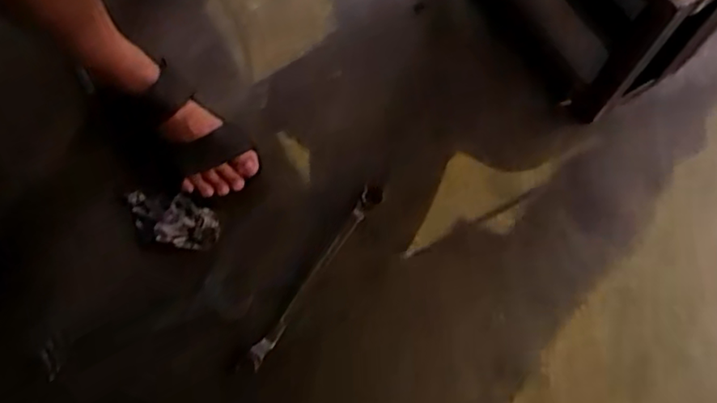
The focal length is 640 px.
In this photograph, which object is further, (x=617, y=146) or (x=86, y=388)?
(x=617, y=146)

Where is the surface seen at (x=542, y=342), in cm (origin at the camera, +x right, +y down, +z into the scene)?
(21.3, 16.4, 74.5)

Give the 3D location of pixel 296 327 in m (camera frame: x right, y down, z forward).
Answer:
(-0.072, 0.147, 0.748)

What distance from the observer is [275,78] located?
0.88 meters

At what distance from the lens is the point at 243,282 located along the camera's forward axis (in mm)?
782

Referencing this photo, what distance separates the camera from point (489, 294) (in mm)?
765

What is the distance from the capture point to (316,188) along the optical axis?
0.81 metres

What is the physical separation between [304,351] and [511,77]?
45.1 centimetres

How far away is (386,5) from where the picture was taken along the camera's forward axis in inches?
36.03

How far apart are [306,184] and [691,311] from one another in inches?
19.19

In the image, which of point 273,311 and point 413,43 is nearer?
point 273,311

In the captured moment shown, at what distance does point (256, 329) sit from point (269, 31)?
0.42 meters

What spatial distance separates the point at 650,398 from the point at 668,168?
28.5 cm

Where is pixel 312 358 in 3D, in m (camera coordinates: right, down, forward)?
(-0.052, 0.177, 0.728)

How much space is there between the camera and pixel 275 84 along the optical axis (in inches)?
34.39

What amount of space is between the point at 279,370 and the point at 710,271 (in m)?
0.53

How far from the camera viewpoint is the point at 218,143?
0.82 m

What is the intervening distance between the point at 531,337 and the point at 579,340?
57 mm

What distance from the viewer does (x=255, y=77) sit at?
2.868 feet

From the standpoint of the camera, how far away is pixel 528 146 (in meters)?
0.83

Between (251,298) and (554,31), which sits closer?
(251,298)
